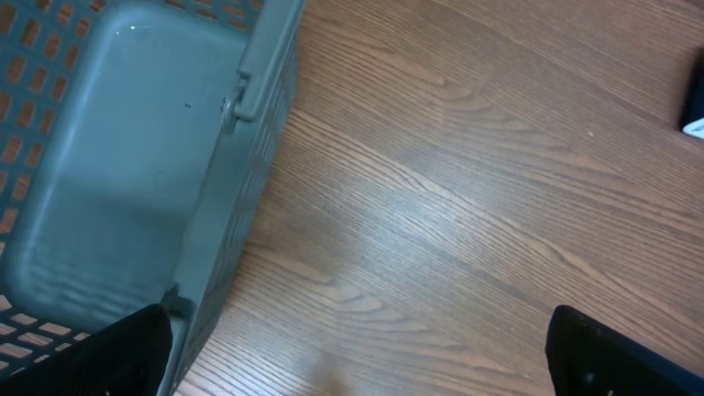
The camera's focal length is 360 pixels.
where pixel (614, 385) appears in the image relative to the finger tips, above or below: below
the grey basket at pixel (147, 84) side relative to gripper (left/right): left
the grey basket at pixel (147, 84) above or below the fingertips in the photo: above
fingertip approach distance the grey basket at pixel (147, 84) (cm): 35.8
